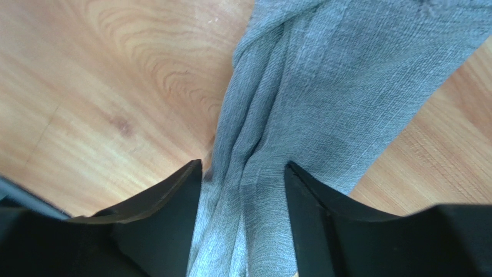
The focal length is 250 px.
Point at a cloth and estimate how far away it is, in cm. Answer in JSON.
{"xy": [344, 62], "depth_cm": 12.0}
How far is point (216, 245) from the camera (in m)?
0.17
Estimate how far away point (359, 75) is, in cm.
12.3
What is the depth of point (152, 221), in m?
0.07
